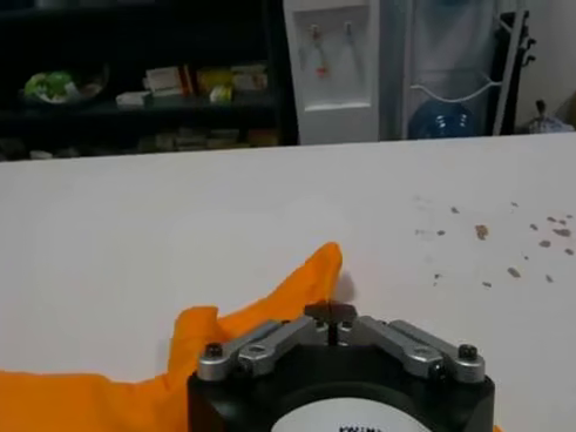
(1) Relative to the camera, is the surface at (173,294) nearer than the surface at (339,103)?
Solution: Yes.
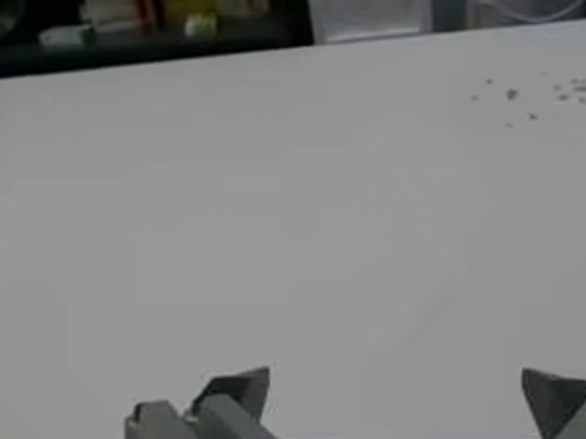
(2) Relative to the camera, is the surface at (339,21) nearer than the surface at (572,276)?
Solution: No.
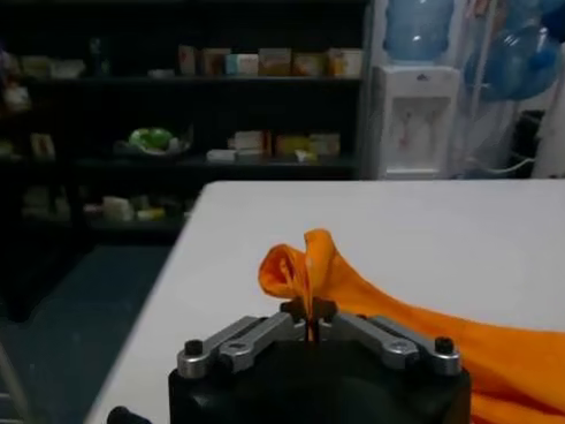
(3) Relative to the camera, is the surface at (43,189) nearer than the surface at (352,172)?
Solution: No.
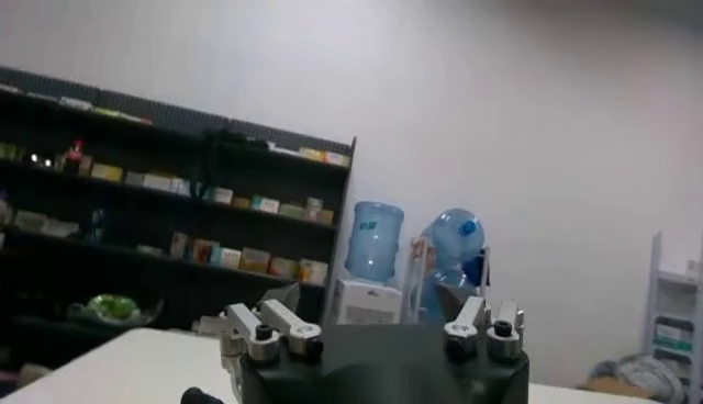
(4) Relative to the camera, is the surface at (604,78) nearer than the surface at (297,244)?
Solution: No.
